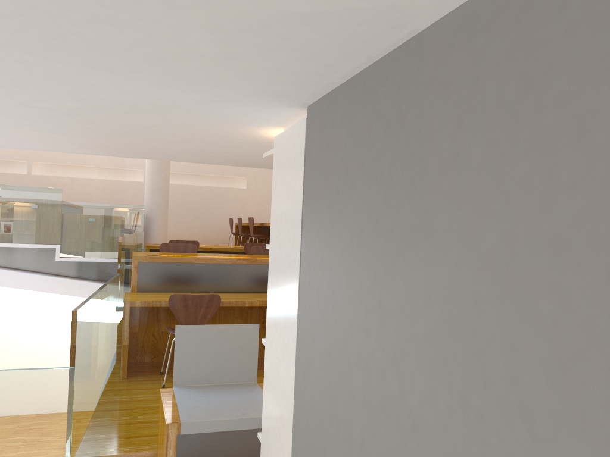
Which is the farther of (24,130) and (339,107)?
(24,130)

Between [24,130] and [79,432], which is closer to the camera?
[24,130]

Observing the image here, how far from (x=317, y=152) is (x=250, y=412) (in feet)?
5.18

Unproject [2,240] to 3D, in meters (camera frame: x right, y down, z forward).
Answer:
(-3.97, 0.15, 6.94)

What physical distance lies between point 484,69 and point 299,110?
845 mm

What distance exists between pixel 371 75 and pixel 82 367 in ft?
7.99

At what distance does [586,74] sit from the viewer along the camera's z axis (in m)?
0.55

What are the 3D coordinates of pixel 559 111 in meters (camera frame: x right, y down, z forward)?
(0.28, -0.13, 0.58)

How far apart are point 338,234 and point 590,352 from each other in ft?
2.31

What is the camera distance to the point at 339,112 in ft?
4.00

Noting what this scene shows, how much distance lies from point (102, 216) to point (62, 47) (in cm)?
678

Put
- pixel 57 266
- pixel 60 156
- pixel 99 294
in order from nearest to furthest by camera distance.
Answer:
pixel 99 294 < pixel 57 266 < pixel 60 156

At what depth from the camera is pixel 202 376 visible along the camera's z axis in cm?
286

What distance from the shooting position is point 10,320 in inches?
408

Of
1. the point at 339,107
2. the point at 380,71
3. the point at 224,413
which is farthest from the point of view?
the point at 224,413

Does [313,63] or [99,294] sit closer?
[313,63]

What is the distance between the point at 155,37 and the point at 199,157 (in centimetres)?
169

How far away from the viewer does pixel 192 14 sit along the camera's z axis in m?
0.85

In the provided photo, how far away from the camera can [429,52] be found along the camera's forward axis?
85 cm

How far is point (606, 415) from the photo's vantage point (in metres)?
0.51

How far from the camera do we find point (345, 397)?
44.0 inches

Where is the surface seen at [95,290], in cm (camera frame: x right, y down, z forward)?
(-292, 86, 735)

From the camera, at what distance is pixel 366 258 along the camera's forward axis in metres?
1.05
